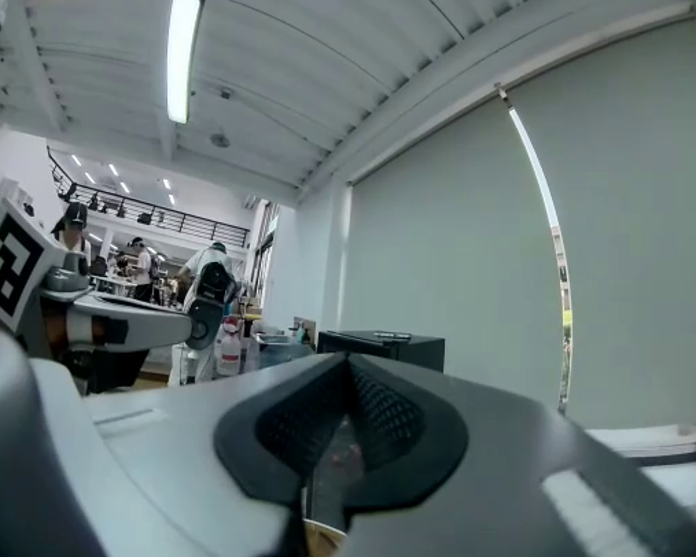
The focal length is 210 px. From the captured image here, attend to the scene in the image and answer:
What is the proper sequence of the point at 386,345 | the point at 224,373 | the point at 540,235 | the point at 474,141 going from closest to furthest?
the point at 386,345 → the point at 540,235 → the point at 474,141 → the point at 224,373

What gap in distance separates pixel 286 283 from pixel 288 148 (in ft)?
6.011

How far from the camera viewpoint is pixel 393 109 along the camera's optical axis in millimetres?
1388

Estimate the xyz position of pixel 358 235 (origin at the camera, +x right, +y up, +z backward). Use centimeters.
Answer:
(11.1, 43.3, -203.9)

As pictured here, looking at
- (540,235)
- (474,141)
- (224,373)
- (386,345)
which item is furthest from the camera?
(224,373)

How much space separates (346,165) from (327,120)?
53.8cm

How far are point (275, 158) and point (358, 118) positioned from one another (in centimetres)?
123.7

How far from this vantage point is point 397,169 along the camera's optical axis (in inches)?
66.45

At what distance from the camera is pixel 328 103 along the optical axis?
1518mm

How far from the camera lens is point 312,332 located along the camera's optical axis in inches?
77.39

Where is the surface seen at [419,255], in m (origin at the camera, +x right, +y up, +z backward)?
(0.505, 0.154, -1.415)

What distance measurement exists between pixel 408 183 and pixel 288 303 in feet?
6.966

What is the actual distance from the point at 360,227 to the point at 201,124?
2183mm

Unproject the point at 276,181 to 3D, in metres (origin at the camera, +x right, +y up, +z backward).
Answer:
(-1.096, 1.455, -2.841)

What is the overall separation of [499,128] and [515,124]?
0.370 ft

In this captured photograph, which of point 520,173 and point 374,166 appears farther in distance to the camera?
point 374,166

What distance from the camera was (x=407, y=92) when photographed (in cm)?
125.8

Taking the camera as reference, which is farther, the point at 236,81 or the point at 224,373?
the point at 224,373

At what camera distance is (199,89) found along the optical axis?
1219mm

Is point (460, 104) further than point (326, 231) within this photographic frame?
No

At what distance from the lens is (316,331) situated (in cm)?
198.1

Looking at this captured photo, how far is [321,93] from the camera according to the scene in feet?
4.634

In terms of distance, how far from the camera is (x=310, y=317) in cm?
218.7
